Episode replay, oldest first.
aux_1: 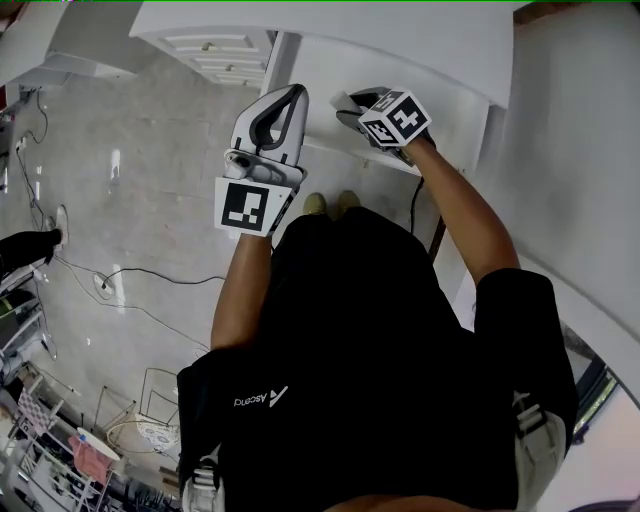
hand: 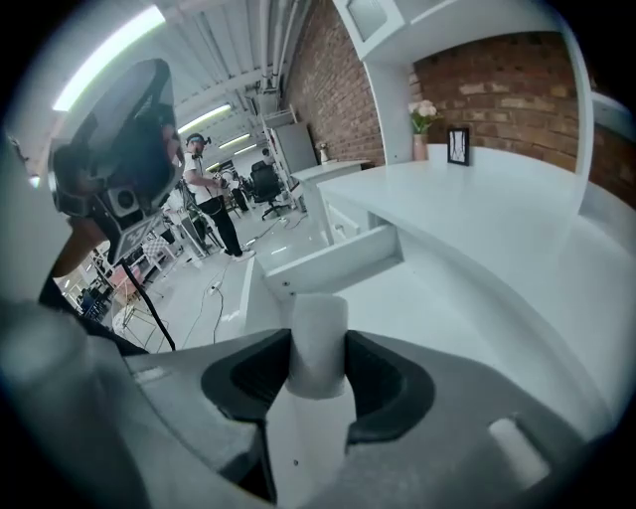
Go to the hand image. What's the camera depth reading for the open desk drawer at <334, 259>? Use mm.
around 282 millimeters
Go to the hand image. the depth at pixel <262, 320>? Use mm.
around 202 millimeters
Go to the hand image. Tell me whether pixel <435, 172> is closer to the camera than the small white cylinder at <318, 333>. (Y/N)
N
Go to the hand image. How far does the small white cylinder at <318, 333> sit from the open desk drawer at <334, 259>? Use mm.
around 191 millimeters
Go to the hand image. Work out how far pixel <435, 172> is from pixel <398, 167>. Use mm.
around 186 millimeters
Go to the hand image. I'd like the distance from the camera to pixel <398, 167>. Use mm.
around 540 millimeters
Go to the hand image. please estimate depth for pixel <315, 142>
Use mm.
around 2258 millimeters
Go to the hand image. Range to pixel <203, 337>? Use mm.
around 1075 millimeters
